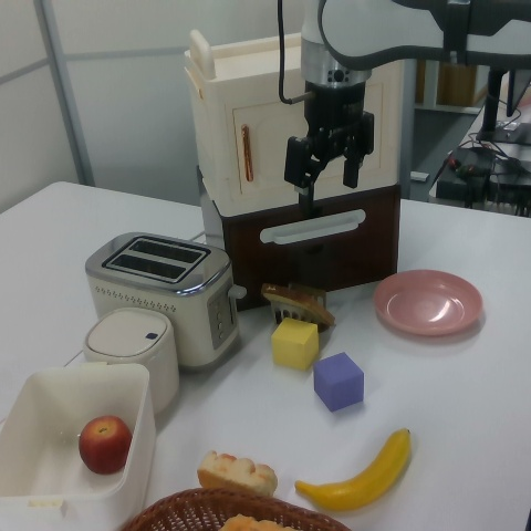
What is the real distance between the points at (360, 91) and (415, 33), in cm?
19.7
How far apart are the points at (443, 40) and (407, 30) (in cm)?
3.4
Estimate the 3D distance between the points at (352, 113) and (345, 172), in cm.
13.2
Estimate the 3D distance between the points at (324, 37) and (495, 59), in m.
0.168
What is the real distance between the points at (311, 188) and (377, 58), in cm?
24.7
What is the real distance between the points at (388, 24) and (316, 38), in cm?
16.0
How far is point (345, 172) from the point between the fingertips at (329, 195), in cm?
4.7
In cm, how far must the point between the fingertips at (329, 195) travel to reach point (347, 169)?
4.8
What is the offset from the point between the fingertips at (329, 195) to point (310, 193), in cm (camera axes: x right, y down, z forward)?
-3.0, 0.2, -4.7
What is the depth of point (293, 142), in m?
0.846
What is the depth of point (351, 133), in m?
0.893
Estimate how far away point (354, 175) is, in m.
0.944
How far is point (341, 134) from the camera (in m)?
0.879
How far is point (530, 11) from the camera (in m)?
0.577
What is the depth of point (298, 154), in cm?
84.5
